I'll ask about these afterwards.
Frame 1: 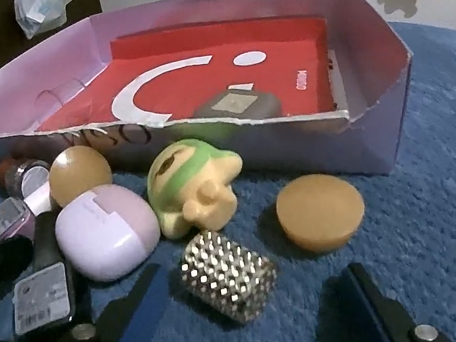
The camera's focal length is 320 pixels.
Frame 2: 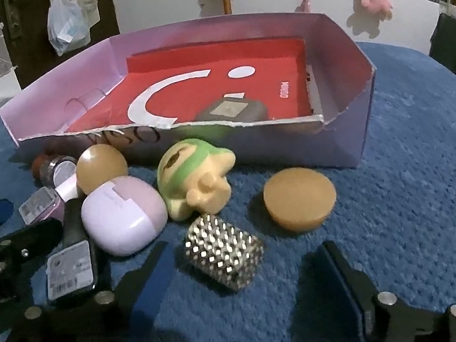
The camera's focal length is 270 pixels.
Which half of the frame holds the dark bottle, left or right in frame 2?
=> Left.
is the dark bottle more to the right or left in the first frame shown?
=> Left.
